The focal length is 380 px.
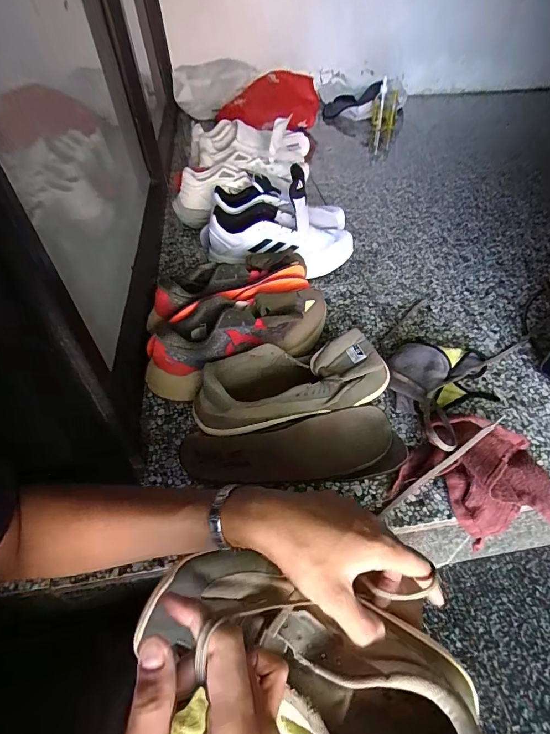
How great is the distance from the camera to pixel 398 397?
0.555 m

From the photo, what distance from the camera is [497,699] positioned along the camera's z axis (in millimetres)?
453

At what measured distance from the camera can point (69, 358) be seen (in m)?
0.361

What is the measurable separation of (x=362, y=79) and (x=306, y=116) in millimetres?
583

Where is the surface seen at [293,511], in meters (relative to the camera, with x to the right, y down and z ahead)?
(0.015, 0.111, 0.289)

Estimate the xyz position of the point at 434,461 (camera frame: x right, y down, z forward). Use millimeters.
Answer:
(201, 119, 470)

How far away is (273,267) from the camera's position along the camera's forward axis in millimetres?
689

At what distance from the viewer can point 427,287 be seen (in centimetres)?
77.3

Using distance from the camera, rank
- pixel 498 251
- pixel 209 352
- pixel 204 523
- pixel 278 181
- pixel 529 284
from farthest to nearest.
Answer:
1. pixel 278 181
2. pixel 498 251
3. pixel 529 284
4. pixel 209 352
5. pixel 204 523

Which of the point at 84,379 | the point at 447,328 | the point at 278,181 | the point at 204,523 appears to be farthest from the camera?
the point at 278,181

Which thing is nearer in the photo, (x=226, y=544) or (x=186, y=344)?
(x=226, y=544)

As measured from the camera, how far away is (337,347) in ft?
1.844

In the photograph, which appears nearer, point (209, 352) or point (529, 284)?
point (209, 352)

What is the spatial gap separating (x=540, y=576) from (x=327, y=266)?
0.644m

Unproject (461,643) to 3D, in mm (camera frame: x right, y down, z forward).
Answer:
(253, 376, 495)

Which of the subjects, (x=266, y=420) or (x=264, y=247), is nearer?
(x=266, y=420)

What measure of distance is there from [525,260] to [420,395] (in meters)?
0.529

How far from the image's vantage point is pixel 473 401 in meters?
0.565

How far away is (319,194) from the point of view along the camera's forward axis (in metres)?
1.106

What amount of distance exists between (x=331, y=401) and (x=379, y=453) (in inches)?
3.72

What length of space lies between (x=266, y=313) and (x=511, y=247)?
2.139ft

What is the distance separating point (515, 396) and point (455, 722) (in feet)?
1.466

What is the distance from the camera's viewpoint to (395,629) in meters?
0.307
